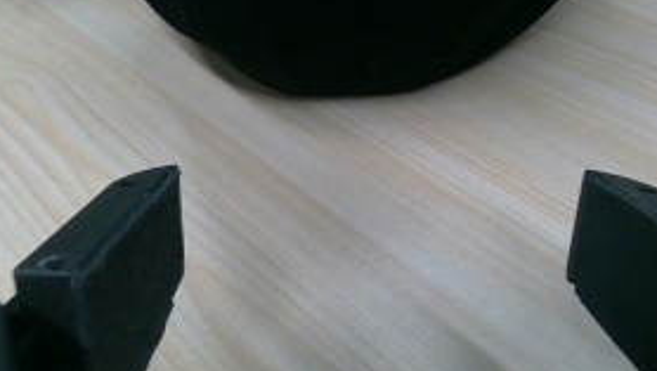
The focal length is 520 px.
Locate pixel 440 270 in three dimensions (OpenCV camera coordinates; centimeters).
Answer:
(2.9, 2.2, 13.6)

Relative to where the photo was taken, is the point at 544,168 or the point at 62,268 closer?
the point at 62,268

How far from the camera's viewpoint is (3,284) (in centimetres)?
13.4

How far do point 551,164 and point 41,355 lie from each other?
14.2cm

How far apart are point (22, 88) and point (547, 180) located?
17.9 centimetres

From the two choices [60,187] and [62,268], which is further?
[60,187]

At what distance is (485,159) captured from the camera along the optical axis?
6.21 inches

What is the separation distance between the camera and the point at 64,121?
6.66 inches

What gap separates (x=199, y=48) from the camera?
19.2cm

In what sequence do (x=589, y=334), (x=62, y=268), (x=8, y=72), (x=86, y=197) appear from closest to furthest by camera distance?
1. (x=62, y=268)
2. (x=589, y=334)
3. (x=86, y=197)
4. (x=8, y=72)

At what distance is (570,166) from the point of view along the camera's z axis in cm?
15.6

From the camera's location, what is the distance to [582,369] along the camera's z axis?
0.120 m

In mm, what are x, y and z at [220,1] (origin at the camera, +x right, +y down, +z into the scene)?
(-30, -52, 140)

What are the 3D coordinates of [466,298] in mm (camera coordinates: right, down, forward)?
(35, 28, 131)

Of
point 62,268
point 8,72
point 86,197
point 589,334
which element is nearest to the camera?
point 62,268

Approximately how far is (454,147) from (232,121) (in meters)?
0.072

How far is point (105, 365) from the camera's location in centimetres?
6.7

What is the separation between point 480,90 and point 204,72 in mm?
98

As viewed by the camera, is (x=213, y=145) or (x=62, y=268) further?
(x=213, y=145)

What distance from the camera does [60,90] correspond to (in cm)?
17.9

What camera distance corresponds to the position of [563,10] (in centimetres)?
20.6
